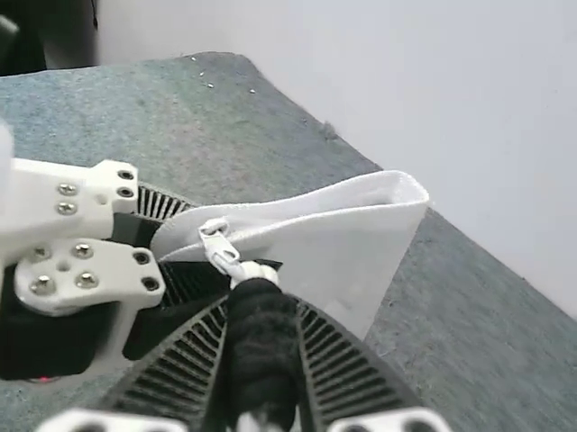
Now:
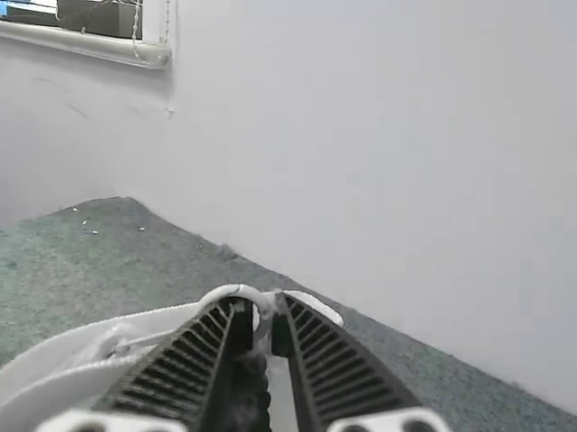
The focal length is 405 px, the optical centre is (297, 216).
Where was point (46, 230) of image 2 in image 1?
[168, 75]
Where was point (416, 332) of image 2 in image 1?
[495, 249]
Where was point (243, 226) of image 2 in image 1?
[350, 109]
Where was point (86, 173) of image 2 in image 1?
[205, 21]
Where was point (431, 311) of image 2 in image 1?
[519, 234]
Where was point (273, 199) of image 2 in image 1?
[388, 87]
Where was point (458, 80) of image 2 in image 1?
out of view
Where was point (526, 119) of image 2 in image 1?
out of view
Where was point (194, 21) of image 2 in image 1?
out of view
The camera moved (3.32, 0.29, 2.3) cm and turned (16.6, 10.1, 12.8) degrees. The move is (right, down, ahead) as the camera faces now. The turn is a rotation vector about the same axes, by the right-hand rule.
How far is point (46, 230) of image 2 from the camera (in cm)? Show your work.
Same point in image 1: (168, 75)
Lens distortion: small
With the camera's turn undone = (168, 75) rotated by (-16.6, -10.1, -12.8) degrees = (76, 232)
Parallax in x = 76 − 46 = 30 px
Pixels from centre = 76 − 297 = -221 px
Depth = (focal length × move right − pixels from centre × move ahead) ÷ parallax = (405 × 3.32 − (-221) × 2.3) ÷ 30 = (1344.6 − (-508.3)) ÷ 30 = 1852.9 ÷ 30 = 61.8 cm
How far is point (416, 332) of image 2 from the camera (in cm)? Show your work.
Same point in image 1: (495, 249)
Lens distortion: small
With the camera's turn undone = (495, 249) rotated by (-16.6, -10.1, -12.8) degrees = (436, 328)
Parallax in x = 436 − 416 = 20 px
Pixels from centre = 436 − 297 = 139 px
Depth = (focal length × move right − pixels from centre × move ahead) ÷ parallax = (405 × 3.32 − 139 × 2.3) ÷ 20 = (1344.6 − 319.7) ÷ 20 = 1024.9 ÷ 20 = 51.2 cm
